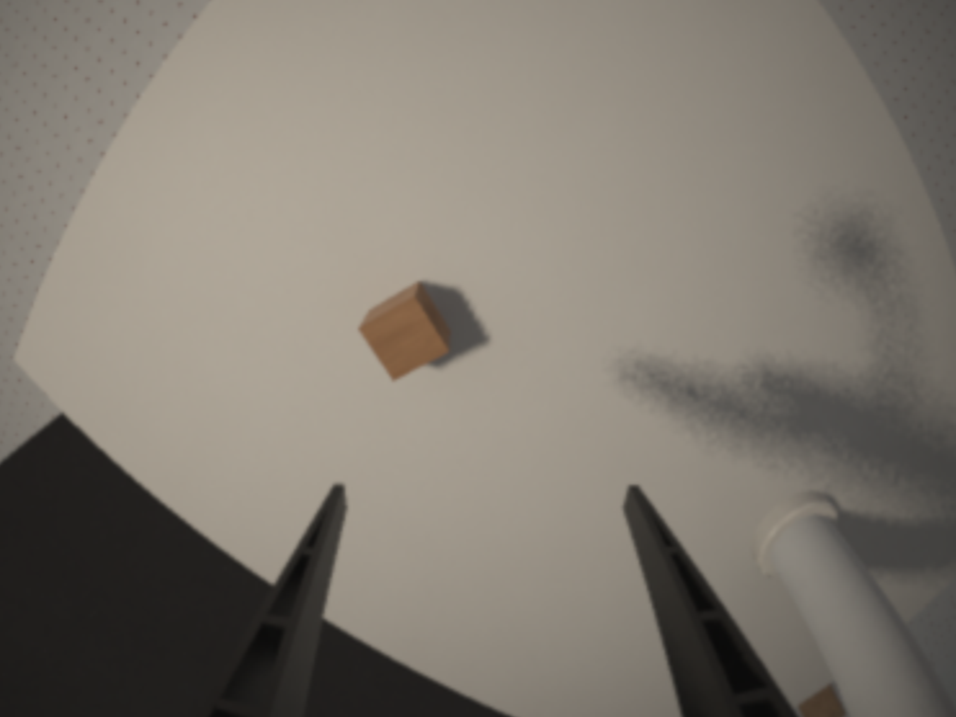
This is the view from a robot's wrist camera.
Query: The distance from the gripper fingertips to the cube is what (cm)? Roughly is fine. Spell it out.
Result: Sixteen centimetres.
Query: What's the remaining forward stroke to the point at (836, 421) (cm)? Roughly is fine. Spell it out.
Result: Eighteen centimetres.
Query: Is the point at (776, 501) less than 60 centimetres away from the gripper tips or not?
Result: Yes.
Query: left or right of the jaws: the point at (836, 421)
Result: Right.
